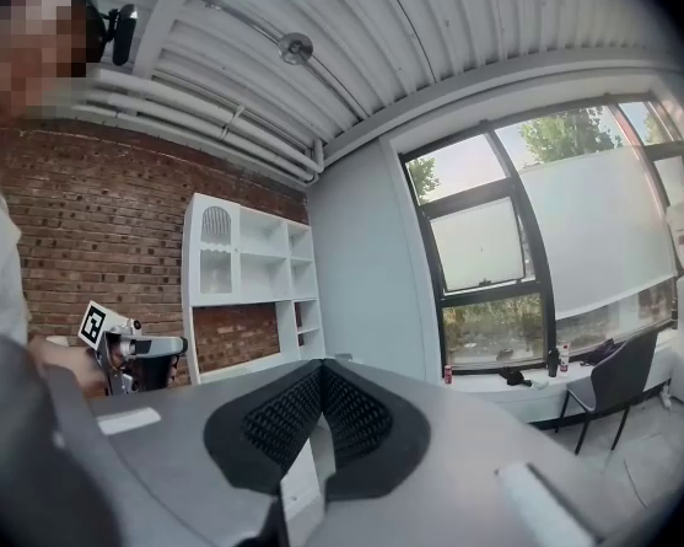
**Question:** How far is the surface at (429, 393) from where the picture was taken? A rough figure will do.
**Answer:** 7 cm.

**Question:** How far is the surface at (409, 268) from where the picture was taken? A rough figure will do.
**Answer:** 147 cm.

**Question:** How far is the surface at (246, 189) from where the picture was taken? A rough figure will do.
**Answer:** 150 cm.

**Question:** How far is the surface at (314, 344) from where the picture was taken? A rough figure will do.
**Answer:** 158 cm.

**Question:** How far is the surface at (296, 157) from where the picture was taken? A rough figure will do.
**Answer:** 150 cm.

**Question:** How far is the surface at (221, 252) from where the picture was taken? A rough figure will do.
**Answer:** 97 cm.

